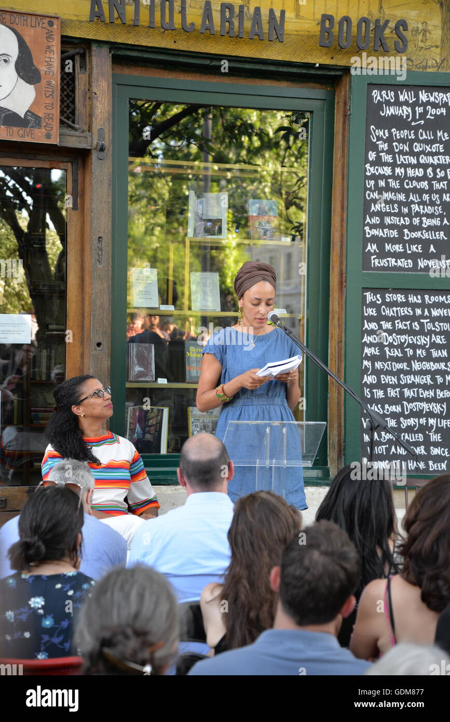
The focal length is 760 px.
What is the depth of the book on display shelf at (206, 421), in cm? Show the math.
Edge pixels: (187, 412), (220, 412)
Actual size ≈ 22.0 cm
Size in the image = 220 - 187 = 33 px
Distance from the camera = focal length × actual size / size in the image = 760 × 22.0 / 33 = 506.7 cm
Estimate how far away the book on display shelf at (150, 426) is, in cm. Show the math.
Edge pixels: (147, 406), (147, 453)
Actual size ≈ 30.6 cm
Size in the image = 453 - 406 = 47 px
Distance from the camera = focal length × actual size / size in the image = 760 × 30.6 / 47 = 494.8 cm
